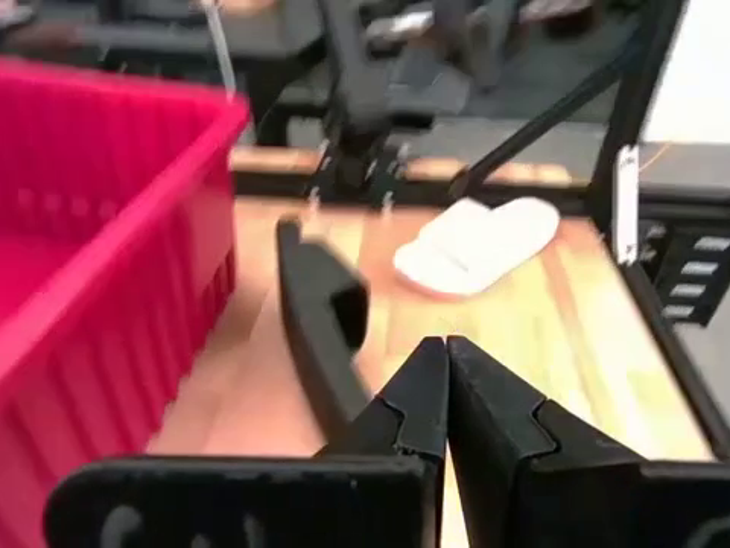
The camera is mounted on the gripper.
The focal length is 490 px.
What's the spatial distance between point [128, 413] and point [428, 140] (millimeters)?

761 mm

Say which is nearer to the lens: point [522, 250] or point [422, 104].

point [522, 250]

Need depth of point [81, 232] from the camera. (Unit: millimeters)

599 mm

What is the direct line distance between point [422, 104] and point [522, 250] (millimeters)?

434 mm

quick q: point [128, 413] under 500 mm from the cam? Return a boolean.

true

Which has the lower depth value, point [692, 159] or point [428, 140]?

point [428, 140]

